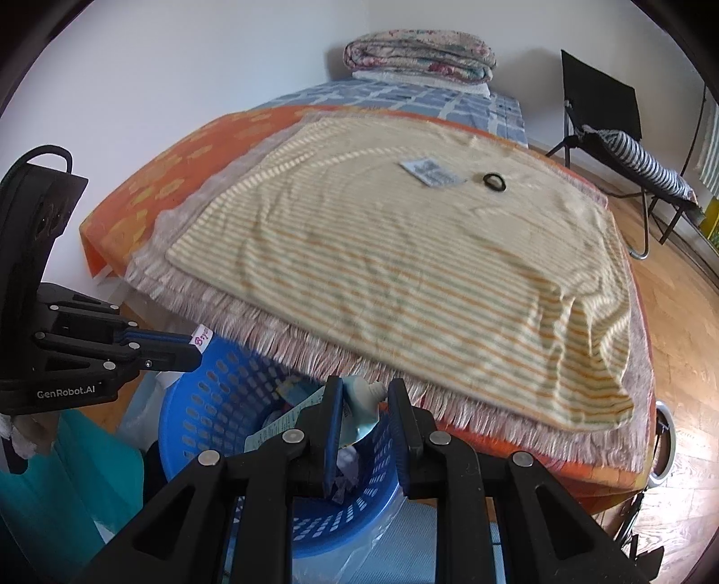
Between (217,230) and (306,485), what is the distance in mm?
302

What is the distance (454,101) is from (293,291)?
3.370 ft

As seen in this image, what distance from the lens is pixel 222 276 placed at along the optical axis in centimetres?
24.0

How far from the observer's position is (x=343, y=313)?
8.48 inches

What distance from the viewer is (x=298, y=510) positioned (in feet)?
1.105

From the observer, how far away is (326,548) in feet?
0.509

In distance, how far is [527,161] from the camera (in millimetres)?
385

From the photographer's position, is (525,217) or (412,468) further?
(525,217)

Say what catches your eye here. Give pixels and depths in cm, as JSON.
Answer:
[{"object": "pinkish-beige fringed checked throw", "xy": [288, 342], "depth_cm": 20.8}]

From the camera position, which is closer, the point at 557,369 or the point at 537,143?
the point at 557,369

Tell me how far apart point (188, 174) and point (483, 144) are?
1.862ft

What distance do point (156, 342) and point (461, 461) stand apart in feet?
0.536

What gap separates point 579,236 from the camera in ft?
0.913

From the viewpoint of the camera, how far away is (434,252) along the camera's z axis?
24.7 cm

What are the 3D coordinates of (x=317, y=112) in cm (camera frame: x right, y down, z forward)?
(-9.9, -45.0, 49.9)

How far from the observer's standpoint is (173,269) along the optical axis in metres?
0.255

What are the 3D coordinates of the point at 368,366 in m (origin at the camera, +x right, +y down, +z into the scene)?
(0.005, 0.039, 0.196)

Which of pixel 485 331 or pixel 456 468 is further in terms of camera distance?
pixel 485 331
